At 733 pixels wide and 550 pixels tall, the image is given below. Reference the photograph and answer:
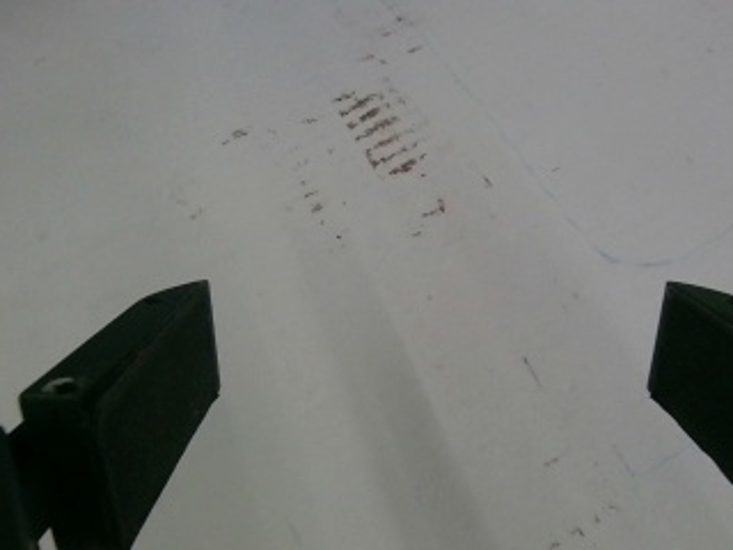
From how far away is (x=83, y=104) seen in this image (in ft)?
1.067

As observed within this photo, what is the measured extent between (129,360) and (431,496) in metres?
0.171

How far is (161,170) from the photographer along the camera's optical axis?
0.972 ft

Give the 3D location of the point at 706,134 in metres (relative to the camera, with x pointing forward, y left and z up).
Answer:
(0.276, -0.196, 0.081)

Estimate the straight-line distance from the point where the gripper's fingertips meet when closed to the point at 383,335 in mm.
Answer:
131

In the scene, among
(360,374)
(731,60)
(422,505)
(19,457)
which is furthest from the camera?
(731,60)

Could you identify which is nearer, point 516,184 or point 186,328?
point 186,328

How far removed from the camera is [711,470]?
202mm

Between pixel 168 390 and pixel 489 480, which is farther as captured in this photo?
pixel 489 480

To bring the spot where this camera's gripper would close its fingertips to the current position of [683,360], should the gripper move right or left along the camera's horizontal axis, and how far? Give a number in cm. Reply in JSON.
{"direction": "right", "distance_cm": 4.3}

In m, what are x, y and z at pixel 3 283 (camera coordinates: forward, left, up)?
(0.272, 0.194, -0.004)

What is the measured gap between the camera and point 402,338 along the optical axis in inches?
9.42

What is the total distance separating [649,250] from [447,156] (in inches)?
4.64

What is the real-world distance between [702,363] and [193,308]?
0.088m

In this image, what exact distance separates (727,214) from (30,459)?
305mm

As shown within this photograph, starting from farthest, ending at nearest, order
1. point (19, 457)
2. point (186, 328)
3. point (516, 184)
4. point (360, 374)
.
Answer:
point (516, 184) → point (360, 374) → point (186, 328) → point (19, 457)

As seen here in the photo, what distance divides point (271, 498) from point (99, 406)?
0.170 metres

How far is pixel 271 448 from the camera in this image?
0.223 metres

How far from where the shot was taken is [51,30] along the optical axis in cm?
35.9

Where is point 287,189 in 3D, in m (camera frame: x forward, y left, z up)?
(0.283, 0.044, 0.048)

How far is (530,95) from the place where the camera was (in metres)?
0.299

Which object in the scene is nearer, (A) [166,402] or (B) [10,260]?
(A) [166,402]

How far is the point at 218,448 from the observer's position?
0.225m

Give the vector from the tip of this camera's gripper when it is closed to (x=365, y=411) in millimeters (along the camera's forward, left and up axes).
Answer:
(114, 14, -55)

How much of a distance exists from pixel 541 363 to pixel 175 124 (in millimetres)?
254

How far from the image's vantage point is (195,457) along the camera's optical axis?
0.224 metres

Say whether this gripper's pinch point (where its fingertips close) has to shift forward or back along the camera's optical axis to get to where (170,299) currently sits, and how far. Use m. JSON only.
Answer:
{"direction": "back", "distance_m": 0.024}
